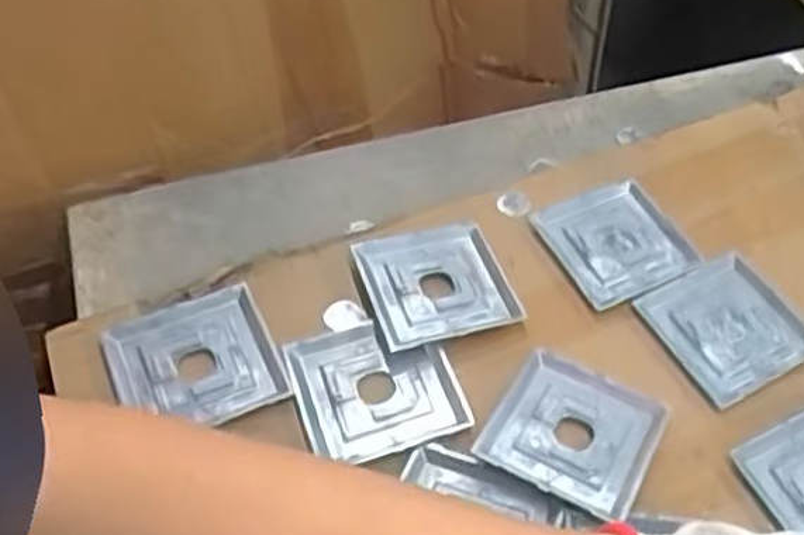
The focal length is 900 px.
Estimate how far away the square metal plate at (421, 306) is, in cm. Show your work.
Edge pixels: (367, 300), (499, 266)
Real size ≈ 9.0 cm
Apparent size = √((499 - 367)² + (300 - 266)²) = 136 px
Distance = focal length × real size / apparent size = 900 × 9.0 / 136 = 59.6 cm
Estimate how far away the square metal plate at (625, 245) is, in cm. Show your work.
Edge pixels: (579, 194), (651, 291)
Real size ≈ 8.5 cm
Apparent size = √((651 - 579)² + (291 - 194)²) = 121 px
Distance = focal length × real size / apparent size = 900 × 8.5 / 121 = 63.2 cm
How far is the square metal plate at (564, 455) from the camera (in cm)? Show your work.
Edge pixels: (501, 398), (647, 470)
Real size ≈ 9.5 cm
Apparent size = √((647 - 501)² + (470 - 398)²) = 163 px
Distance = focal length × real size / apparent size = 900 × 9.5 / 163 = 52.5 cm
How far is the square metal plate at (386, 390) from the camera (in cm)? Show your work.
Edge pixels: (297, 413), (451, 365)
Real size ≈ 9.7 cm
Apparent size = √((451 - 297)² + (413 - 365)²) = 161 px
Distance = focal length × real size / apparent size = 900 × 9.7 / 161 = 54.2 cm
